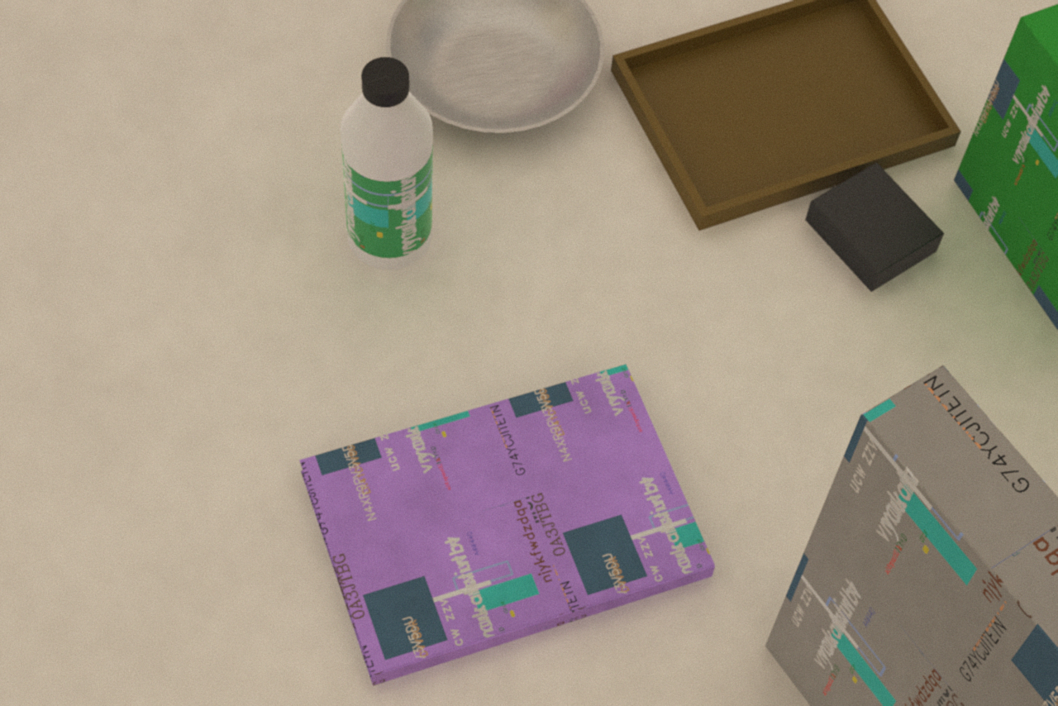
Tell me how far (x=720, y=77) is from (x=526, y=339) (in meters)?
0.272

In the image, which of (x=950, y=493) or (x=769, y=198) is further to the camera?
(x=769, y=198)

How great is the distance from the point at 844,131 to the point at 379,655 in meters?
0.532

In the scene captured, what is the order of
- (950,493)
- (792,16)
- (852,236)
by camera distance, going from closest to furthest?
(950,493)
(852,236)
(792,16)

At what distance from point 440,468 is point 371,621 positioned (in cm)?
11.4

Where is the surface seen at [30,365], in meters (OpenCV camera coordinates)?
(-0.335, 0.009, 1.286)

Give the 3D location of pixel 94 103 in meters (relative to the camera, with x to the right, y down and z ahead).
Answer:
(-0.317, -0.182, 1.398)

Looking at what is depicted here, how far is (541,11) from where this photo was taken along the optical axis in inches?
56.93

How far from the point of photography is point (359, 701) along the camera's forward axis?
1.179 meters

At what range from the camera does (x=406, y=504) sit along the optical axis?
1.229 m

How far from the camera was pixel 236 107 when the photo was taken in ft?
4.601

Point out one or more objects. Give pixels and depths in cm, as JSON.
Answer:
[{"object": "bottle", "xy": [388, 169], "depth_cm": 123.4}, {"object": "bowl", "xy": [498, 59], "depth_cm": 143.1}]

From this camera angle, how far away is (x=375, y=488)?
4.048ft

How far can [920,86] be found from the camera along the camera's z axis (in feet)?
4.671

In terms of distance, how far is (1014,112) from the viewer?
129.0cm

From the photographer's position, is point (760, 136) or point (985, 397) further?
point (760, 136)

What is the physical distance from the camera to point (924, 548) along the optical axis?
953mm

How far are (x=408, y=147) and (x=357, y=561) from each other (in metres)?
0.266
